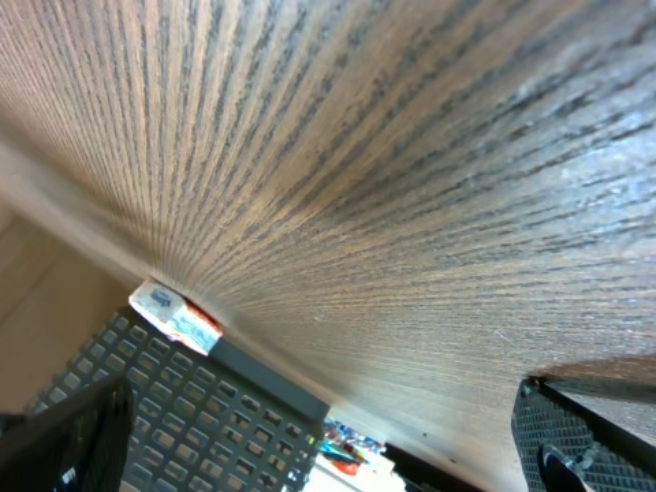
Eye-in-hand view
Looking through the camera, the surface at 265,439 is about 59 centimetres away.
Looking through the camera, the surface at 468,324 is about 8 centimetres away.
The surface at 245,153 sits 7 centimetres from the camera.
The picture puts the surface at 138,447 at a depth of 54 centimetres.
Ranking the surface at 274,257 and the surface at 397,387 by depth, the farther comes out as the surface at 397,387.
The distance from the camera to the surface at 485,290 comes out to 7 centimetres.
